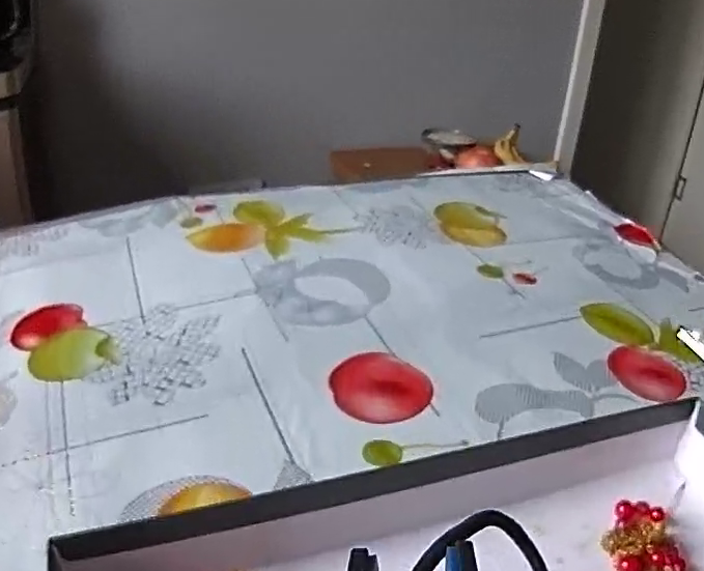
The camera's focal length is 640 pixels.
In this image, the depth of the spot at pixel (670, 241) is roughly 7.8 ft.
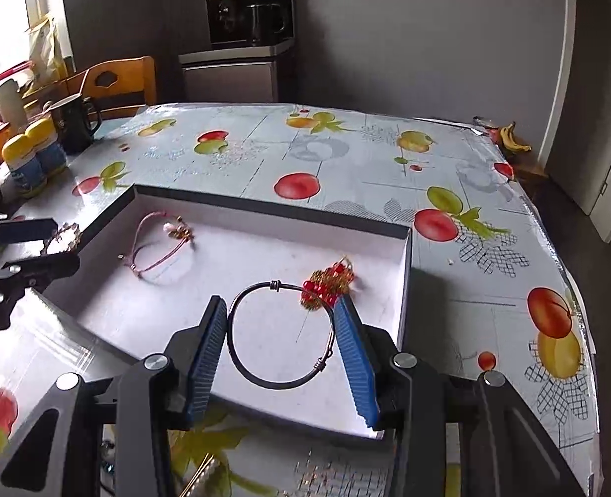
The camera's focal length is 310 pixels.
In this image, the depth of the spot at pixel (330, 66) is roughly 3.9 ft.
